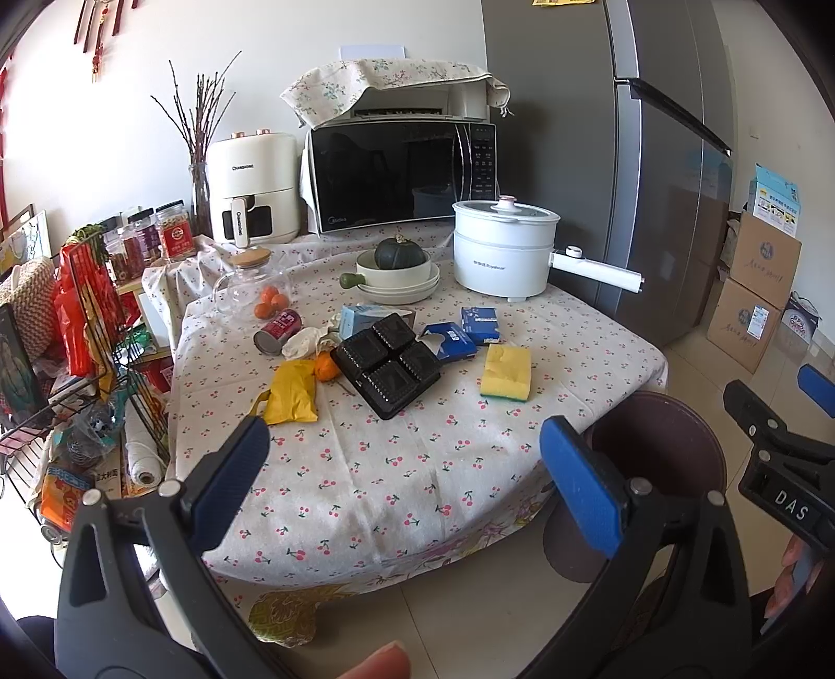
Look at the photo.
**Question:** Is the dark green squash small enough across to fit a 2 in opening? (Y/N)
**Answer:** N

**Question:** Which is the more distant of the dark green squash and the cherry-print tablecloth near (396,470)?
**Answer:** the dark green squash

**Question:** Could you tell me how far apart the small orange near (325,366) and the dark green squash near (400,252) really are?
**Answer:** Close to 11.4 in.

